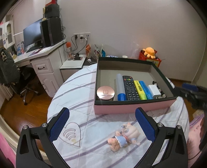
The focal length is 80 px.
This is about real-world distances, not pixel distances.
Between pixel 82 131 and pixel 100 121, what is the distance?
5.1 centimetres

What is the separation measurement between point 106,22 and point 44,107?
153.6 cm

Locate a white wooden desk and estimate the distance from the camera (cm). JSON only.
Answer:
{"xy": [38, 54], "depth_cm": 58.9}

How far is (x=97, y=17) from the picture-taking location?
0.783 metres

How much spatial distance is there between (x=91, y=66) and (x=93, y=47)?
0.856 metres

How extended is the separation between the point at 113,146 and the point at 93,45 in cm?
119.7

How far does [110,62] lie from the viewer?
352mm

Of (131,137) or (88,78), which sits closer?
(131,137)

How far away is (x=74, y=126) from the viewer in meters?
0.176

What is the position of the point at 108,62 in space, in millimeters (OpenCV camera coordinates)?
(31, -102, 351)

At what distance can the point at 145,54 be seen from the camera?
0.970m

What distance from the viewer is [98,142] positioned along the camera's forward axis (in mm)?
150

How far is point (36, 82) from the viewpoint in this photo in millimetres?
1327

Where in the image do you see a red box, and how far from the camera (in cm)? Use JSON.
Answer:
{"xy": [145, 56], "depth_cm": 95.3}

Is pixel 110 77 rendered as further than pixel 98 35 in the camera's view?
No

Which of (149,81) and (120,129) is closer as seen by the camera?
(120,129)

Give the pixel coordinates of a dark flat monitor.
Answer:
(32, 34)

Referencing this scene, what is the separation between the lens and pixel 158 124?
0.203ft

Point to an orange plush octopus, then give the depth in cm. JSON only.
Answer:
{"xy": [149, 51], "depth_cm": 91.0}

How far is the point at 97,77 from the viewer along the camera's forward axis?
0.237m

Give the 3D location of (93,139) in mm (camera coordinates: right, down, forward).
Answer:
(-18, 128, 156)
